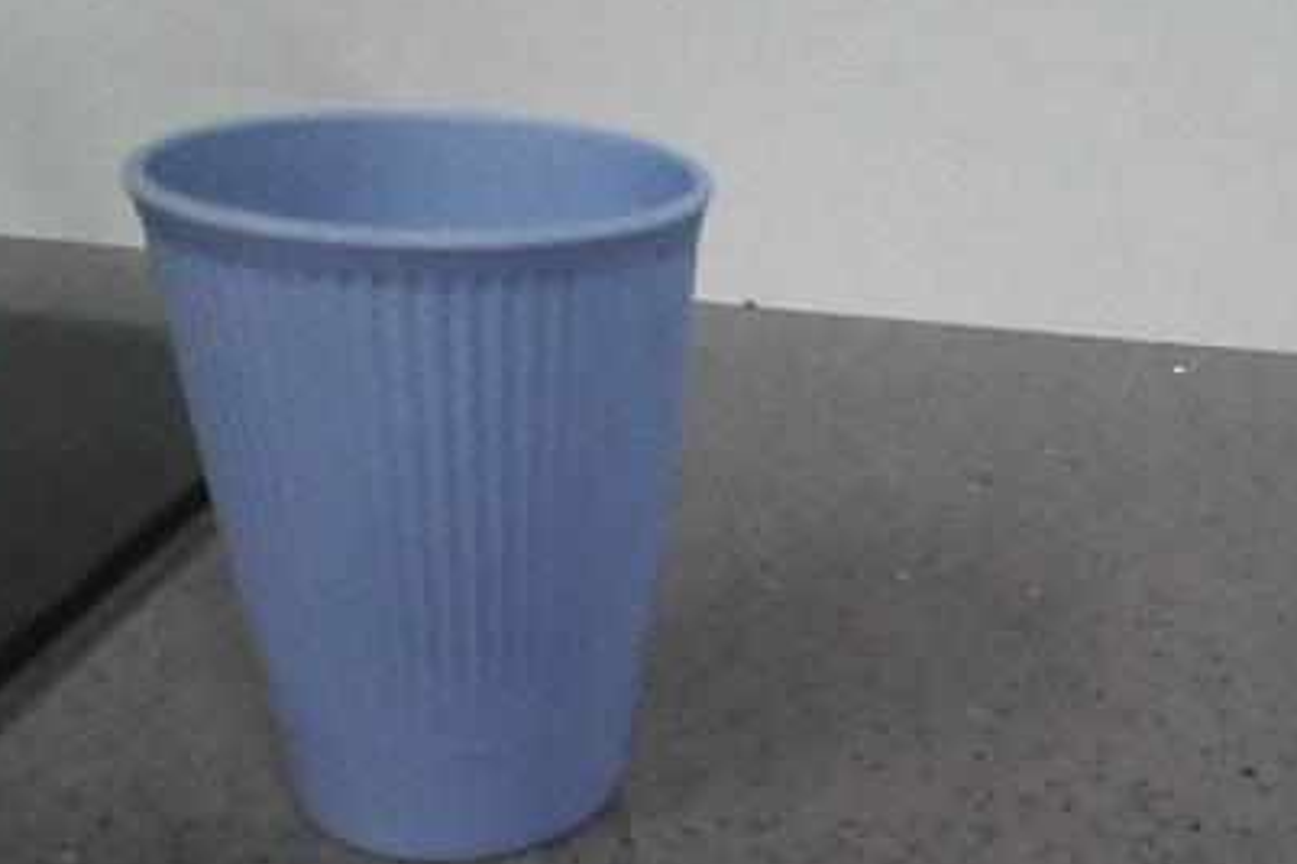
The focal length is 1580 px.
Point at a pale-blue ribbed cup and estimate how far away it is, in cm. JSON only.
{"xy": [431, 309], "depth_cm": 20.3}
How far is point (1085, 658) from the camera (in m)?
0.34
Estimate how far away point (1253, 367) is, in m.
0.52
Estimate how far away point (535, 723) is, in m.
0.24
